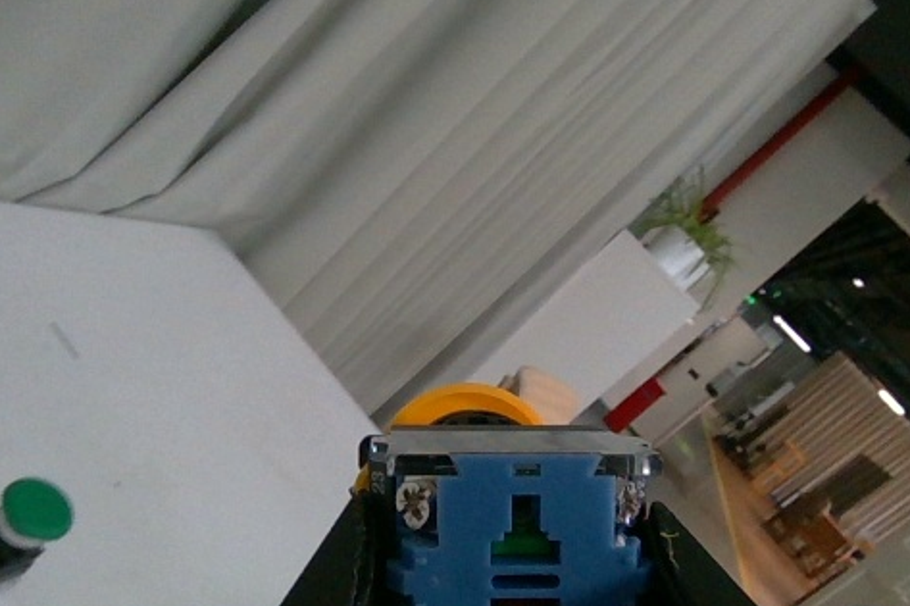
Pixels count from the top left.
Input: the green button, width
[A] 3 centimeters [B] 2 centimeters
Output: [A]
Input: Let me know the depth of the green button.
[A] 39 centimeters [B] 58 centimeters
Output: [A]
